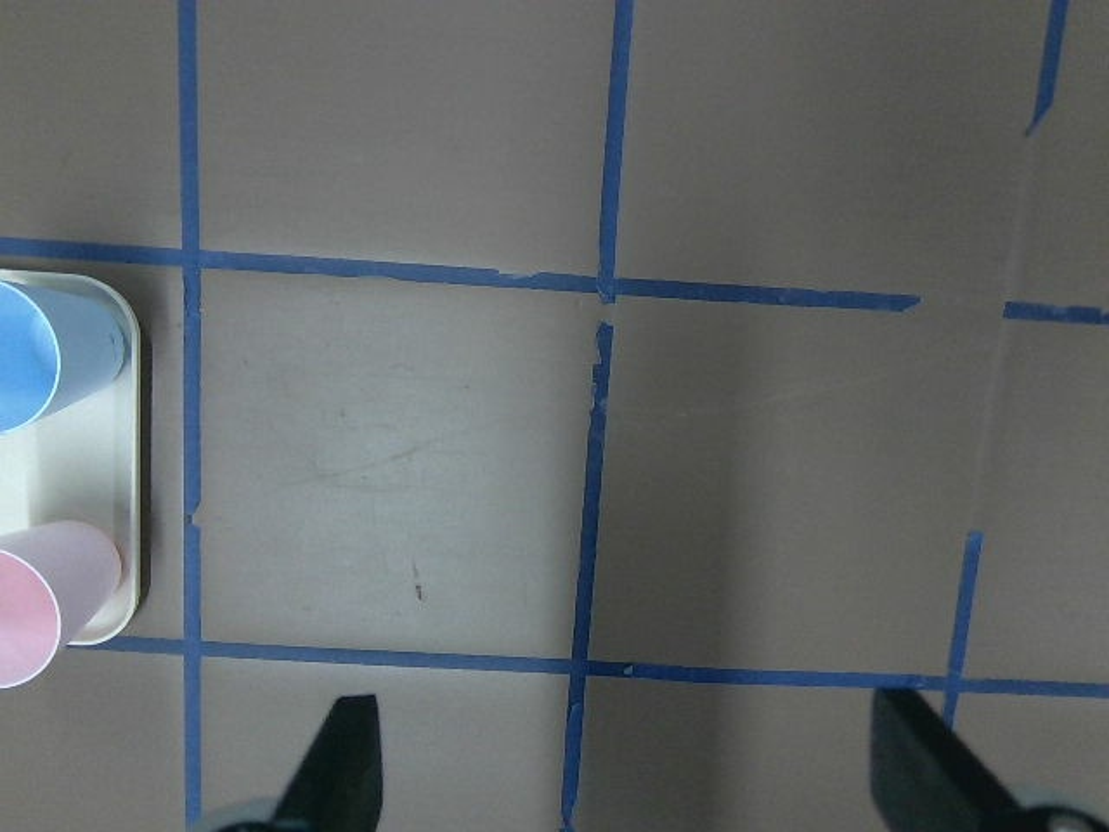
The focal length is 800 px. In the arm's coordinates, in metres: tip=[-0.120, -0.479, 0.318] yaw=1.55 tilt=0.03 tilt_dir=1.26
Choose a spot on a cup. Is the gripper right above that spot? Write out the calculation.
Cup: at (59, 567)
Where the gripper would land: (567, 448)
Gap right in the picture ≈ -0.270 m
Gap up in the picture ≈ -0.047 m
Picture right, in the arm's axes = (cos(yaw), sin(yaw)) = (cos(1.55), sin(1.55)) = (0.021, 1.000)
Picture up, in the arm's axes = (-sin(yaw), cos(yaw)) = (-1.000, 0.021)
Move = gap right × picture right + gap up × picture up = -0.270 × (0.021, 1.000) + (-0.047) × (-1.000, 0.021) = (0.041, -0.271) m
Goal = tip + move = (-0.120, -0.479) + (0.041, -0.271) = (-0.079, -0.750) m
Length of the move = √(0.041² + (-0.271)²) = 0.274 m
Lined up (within 0.02 m)? 0.274 ≥ 0.02, so no
